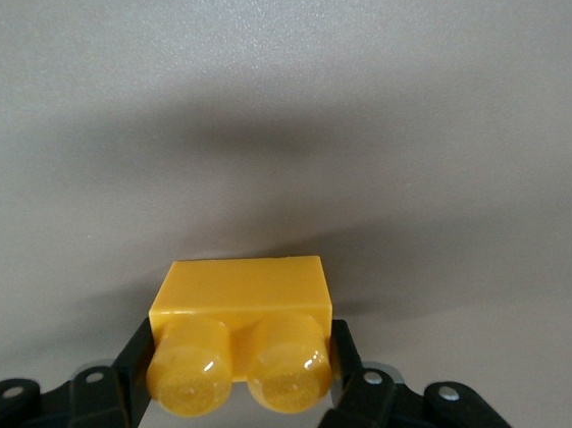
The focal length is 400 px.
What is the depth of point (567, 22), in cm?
14.5
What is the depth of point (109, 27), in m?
0.141
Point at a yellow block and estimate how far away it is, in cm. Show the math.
Position in the image: (248, 320)
Edge pixels: (154, 339), (329, 333)
Span in the image = √((329 − 154)² + (339 − 333)²) = 175 px
Actual span ≈ 6.1 cm
Distance from the camera = focal length × actual span ÷ span in the image = 400 × 6.1 ÷ 175 = 13.9 cm
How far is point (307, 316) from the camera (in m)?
0.134
